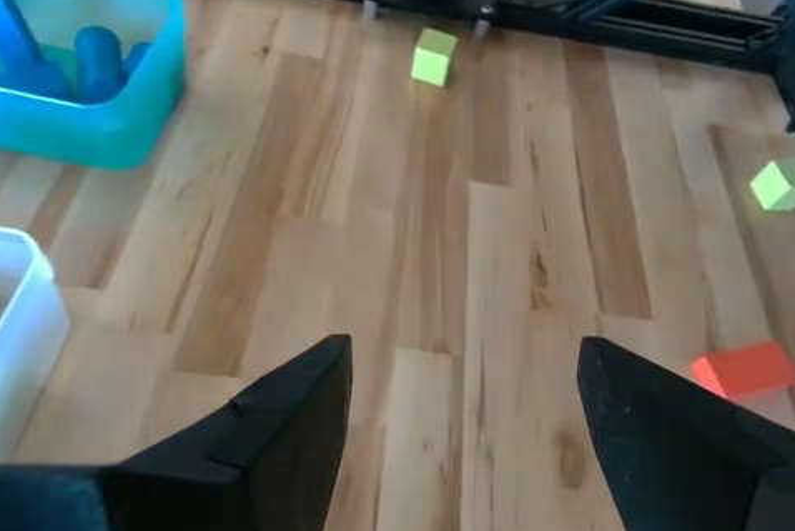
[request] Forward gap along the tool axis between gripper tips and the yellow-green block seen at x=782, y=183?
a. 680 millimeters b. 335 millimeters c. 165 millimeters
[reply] b
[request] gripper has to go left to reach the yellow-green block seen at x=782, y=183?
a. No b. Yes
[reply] a
